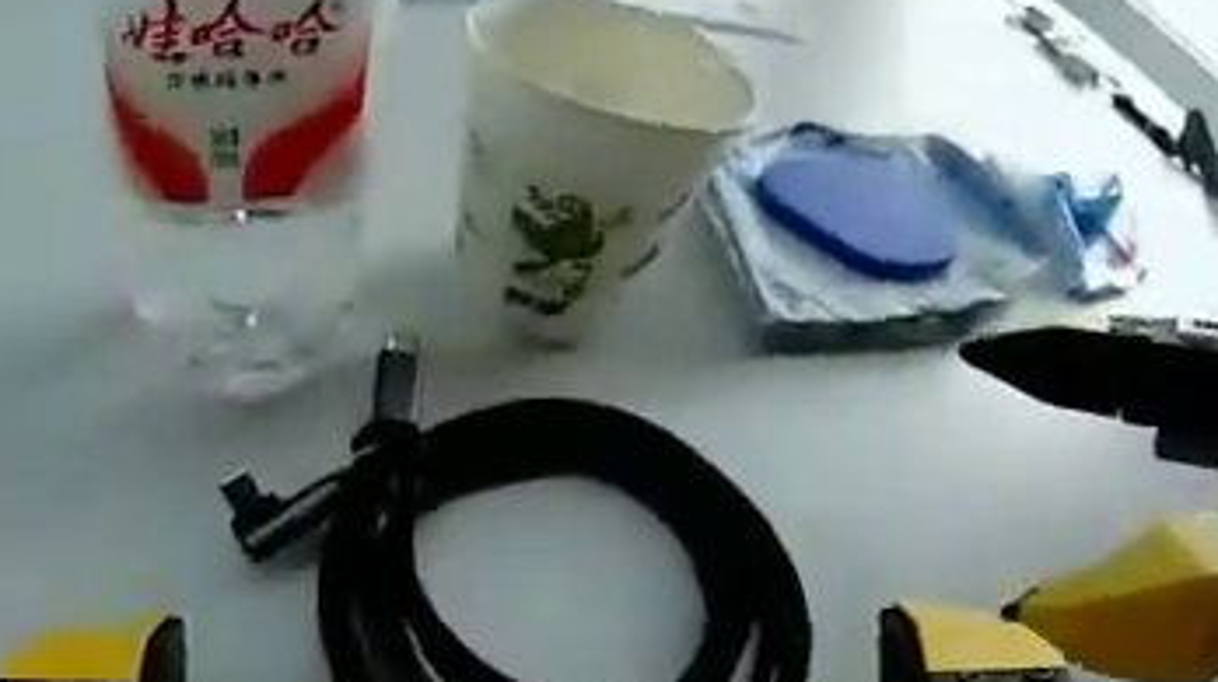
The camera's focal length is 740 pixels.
Prompt: Find the true width of the paper cup near [558, 208]. Use centimeters. Digits only.
Response: 5.7

Prompt: Let me know the length of the paper cup near [558, 208]. Use centimeters. Digits only.
Response: 8.9

Prompt: What's the camera's distance to the paper cup near [558, 208]? Use centimeters. Digits only.
Response: 17.0

